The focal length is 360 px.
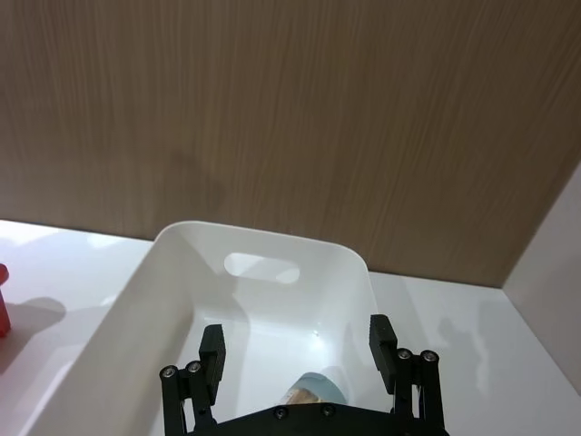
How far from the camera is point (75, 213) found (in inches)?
19.23

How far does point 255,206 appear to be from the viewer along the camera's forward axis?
481 mm

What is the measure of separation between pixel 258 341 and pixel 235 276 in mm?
75

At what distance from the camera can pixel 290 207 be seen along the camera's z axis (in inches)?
18.93

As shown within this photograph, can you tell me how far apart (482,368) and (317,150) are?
1.058ft

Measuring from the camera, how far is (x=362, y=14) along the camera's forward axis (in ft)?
1.19

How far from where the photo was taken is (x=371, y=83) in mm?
396

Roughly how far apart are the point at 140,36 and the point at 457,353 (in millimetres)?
507

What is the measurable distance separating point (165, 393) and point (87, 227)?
446mm

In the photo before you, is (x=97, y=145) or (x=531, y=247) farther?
(x=531, y=247)

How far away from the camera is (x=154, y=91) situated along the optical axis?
404 mm

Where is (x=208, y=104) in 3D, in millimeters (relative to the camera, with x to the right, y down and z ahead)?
(-92, -132, 410)

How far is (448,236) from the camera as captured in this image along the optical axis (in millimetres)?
504

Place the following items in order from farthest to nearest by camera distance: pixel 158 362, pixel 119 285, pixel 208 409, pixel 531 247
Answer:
1. pixel 531 247
2. pixel 119 285
3. pixel 158 362
4. pixel 208 409

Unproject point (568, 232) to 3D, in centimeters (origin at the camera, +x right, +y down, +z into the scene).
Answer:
(35.5, 1.8, 44.9)

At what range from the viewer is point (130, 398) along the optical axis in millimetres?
283

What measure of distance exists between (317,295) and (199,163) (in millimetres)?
218

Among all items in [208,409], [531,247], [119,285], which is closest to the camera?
[208,409]

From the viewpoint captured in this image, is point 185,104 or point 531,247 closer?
point 185,104

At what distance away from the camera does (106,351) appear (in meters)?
0.24

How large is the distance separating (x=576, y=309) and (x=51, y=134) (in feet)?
2.19

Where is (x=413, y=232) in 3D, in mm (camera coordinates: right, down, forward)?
(175, 20, 501)
